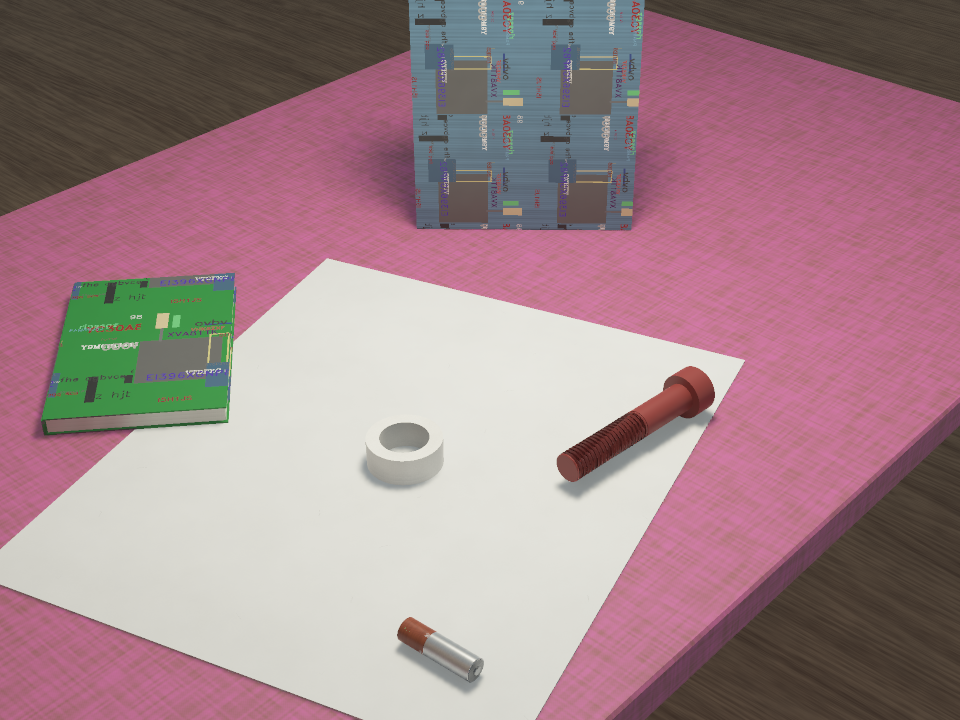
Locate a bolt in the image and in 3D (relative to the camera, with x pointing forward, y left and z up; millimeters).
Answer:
(640, 422), at (927, -102, -40)

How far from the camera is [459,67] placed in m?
1.110

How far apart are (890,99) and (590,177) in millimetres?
402

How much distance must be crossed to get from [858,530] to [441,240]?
870 millimetres

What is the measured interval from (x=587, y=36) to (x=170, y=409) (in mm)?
419

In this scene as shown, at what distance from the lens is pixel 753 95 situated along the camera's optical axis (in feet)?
4.616

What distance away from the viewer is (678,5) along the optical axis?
3338mm

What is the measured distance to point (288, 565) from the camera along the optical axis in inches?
33.50

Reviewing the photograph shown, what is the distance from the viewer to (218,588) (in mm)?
835

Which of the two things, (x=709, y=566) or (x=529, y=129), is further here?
(x=529, y=129)

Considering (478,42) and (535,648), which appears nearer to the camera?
(535,648)

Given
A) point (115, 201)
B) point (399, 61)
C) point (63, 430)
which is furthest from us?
point (399, 61)

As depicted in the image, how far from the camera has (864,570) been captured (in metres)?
1.753

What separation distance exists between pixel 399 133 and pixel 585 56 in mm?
286

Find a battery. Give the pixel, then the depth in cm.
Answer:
[440, 649], 77.6 cm

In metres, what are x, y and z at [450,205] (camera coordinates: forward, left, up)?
(1.176, 0.024, 0.125)

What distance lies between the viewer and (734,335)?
3.459 ft

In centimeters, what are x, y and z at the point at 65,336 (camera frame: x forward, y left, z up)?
(103.3, 29.4, 1.7)

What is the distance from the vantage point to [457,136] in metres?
1.142
